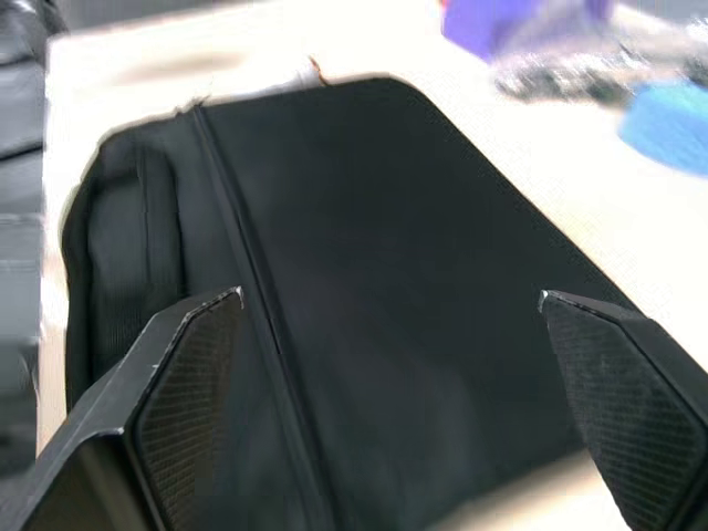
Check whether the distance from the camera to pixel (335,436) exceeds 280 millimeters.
no

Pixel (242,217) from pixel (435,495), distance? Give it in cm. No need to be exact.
20 centimeters or so.

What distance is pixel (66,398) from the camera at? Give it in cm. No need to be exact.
It's roughly 22 centimeters from the lens.

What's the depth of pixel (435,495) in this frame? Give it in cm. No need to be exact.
Its depth is about 18 centimeters.

